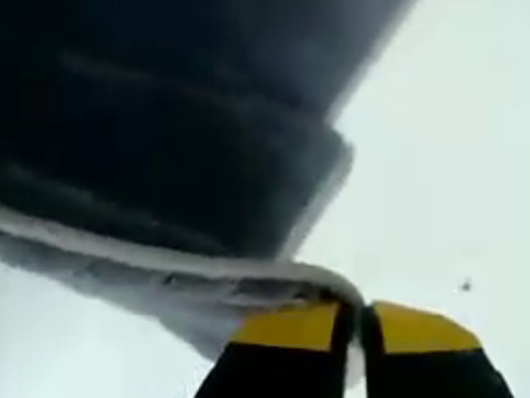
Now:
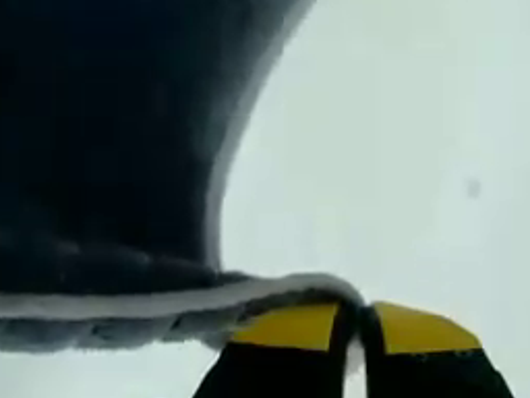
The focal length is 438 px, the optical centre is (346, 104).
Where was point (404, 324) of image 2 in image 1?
on the gripper
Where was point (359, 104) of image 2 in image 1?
out of view
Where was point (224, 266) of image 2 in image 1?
out of view
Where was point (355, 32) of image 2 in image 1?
out of view
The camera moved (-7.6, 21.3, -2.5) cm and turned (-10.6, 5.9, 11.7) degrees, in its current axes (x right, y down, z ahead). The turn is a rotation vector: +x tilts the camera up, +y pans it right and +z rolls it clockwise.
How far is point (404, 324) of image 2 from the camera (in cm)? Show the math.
In image 1: it moves with the camera, so can't triangulate
Depth ~ 9.3 cm
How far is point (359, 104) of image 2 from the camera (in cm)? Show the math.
In image 1: out of view, so can't triangulate
Depth ~ 25.8 cm
